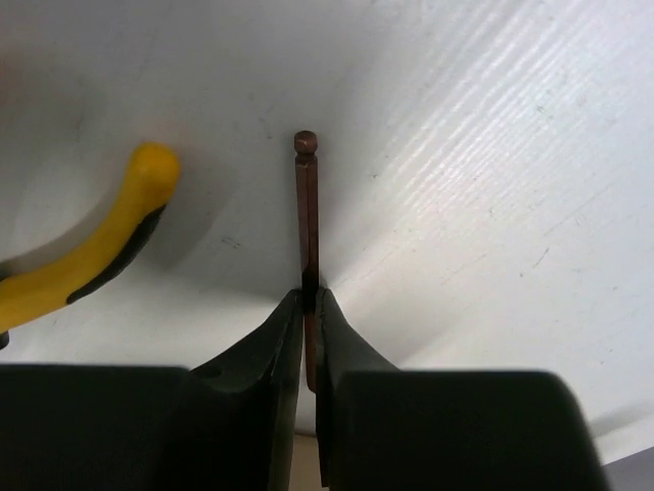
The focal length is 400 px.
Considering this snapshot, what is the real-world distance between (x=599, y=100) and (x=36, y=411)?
0.132 metres

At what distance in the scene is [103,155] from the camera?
9.7 centimetres

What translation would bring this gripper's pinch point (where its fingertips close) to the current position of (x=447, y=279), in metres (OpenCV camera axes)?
(0.051, -0.006, 0.001)

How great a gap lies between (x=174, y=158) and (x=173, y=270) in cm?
4.5

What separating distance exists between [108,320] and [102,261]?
4.4 cm

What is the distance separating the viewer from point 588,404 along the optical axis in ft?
0.911

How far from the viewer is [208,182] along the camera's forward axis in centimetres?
10.6

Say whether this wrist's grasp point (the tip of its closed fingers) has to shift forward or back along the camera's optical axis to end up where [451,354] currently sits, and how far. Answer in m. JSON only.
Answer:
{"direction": "forward", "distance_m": 0.045}

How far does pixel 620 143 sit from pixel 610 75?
0.025m

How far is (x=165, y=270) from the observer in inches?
5.01

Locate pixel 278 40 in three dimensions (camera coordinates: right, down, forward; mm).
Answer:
(-10, -45, 84)

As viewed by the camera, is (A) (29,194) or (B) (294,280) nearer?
(A) (29,194)

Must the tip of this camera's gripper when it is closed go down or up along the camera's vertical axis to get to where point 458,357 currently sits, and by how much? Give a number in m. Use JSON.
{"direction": "down", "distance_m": 0.036}

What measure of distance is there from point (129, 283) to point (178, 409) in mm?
110

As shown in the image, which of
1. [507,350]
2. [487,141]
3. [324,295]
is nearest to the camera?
[487,141]

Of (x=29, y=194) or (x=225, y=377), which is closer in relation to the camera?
(x=225, y=377)

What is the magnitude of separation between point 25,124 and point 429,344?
0.165 m

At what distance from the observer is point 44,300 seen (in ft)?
0.375

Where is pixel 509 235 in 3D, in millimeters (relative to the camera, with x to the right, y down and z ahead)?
(63, -5, 138)

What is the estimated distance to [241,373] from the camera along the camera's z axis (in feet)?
0.237

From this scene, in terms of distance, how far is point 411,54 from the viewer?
90mm

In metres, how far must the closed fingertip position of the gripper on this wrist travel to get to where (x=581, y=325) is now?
0.139

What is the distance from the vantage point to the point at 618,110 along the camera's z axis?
0.108 m

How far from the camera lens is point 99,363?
6.23 inches

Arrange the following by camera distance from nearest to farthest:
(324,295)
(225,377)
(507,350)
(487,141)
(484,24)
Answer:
(225,377) < (484,24) < (487,141) < (324,295) < (507,350)

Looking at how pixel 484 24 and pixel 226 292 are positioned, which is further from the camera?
pixel 226 292

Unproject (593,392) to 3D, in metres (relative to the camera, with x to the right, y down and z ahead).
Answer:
(0.176, 0.093, 0.262)
